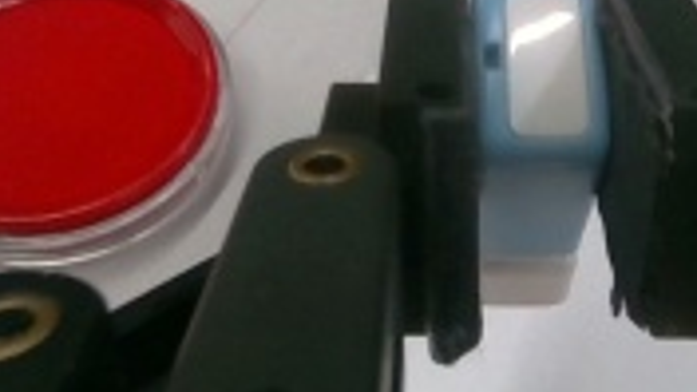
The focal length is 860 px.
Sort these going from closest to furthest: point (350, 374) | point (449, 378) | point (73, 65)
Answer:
point (350, 374), point (449, 378), point (73, 65)

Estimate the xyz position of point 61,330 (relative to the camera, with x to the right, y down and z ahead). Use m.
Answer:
(-0.020, 0.009, 0.065)

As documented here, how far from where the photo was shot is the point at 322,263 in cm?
6.8

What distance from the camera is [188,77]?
0.709 feet

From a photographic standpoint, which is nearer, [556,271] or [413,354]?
[556,271]

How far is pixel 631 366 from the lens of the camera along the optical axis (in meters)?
0.194

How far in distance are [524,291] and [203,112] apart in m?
0.107

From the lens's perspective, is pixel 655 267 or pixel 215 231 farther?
pixel 215 231

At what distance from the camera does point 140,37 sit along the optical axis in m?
0.222

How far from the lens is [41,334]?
66 millimetres

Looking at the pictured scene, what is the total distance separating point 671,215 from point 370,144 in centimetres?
3.1

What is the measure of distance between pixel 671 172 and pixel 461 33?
0.029m

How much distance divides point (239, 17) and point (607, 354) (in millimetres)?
133

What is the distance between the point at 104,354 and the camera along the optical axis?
6.7 cm

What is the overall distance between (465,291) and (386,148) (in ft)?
0.057

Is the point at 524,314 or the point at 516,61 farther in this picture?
the point at 524,314

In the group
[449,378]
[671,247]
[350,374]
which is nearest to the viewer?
[350,374]

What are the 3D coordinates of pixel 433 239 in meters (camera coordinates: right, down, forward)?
(0.009, 0.004, 0.088)

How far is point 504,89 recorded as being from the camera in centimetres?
9.9

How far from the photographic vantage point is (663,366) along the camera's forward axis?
0.635 ft

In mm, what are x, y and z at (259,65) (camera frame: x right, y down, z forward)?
(-23, -35, 235)

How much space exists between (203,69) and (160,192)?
3.4 centimetres

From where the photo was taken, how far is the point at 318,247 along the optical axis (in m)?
0.070
